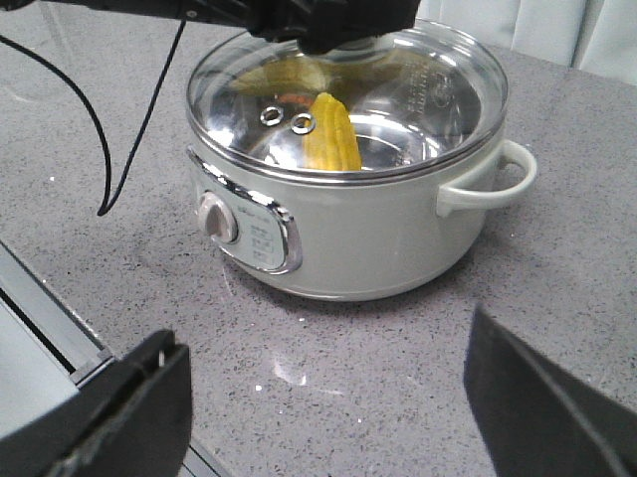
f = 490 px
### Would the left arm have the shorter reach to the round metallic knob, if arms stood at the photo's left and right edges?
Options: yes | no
yes

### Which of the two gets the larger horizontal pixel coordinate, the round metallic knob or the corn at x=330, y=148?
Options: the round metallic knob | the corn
the corn

